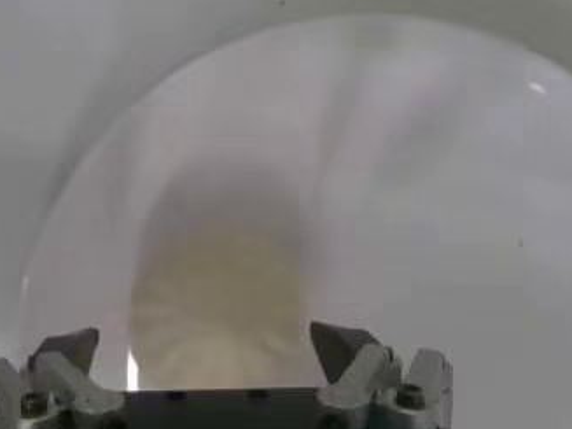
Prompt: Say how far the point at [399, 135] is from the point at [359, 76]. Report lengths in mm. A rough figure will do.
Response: 34 mm

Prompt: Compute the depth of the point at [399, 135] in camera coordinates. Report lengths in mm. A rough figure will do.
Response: 280 mm

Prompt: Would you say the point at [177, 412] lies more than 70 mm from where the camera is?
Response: yes

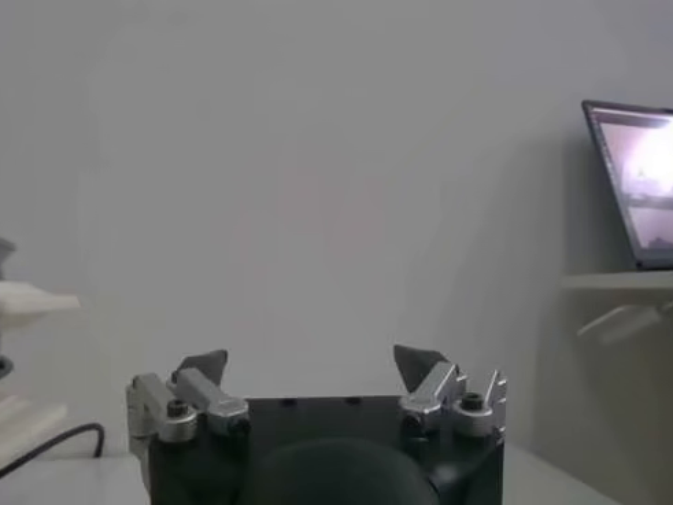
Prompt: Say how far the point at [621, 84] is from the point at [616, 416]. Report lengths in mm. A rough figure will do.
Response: 441 mm

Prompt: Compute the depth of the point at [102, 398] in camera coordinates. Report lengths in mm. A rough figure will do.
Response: 477 mm

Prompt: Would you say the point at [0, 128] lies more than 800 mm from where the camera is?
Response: no

